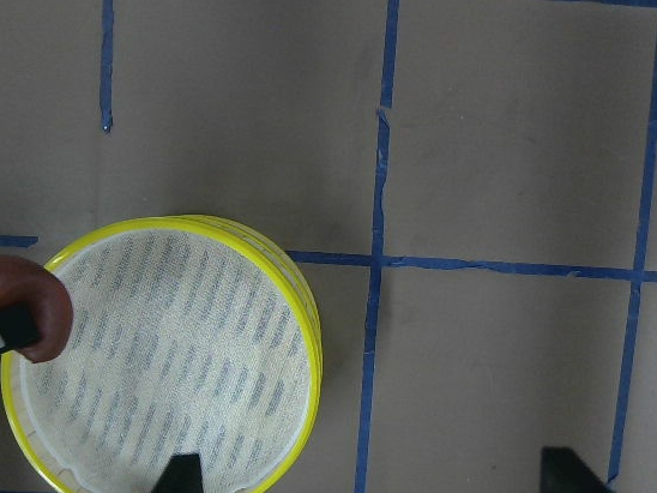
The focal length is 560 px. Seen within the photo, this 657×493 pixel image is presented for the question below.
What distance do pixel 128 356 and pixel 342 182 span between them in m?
0.226

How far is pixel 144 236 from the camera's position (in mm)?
399

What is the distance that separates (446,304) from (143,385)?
26.6 centimetres

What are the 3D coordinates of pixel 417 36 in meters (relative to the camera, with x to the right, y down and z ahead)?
(0.076, -0.179, 0.481)

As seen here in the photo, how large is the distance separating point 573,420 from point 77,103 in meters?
0.527

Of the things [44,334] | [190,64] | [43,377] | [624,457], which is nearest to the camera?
[44,334]

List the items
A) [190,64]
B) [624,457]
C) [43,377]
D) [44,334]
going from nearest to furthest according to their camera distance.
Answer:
[44,334], [43,377], [190,64], [624,457]

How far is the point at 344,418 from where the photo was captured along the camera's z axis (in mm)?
508

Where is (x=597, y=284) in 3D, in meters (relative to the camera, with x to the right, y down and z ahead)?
(0.242, 0.035, 0.501)

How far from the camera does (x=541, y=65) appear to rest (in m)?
0.485

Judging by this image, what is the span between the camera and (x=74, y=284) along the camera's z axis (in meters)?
0.398

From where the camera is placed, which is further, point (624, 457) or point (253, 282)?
point (624, 457)

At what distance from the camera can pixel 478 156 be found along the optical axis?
49.1cm

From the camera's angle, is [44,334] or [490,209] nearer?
[44,334]

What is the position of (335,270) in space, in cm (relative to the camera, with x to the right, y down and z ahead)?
(0.6, 2.2, 49.7)

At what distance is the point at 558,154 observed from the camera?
1.611 feet

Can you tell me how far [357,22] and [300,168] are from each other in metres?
0.132

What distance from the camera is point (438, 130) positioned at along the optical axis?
488mm

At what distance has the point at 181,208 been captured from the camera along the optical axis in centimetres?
49.0

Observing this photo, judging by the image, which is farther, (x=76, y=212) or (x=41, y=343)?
(x=76, y=212)

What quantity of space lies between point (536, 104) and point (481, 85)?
5.1 centimetres

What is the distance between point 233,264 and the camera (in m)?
0.408

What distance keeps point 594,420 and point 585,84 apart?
0.993 ft
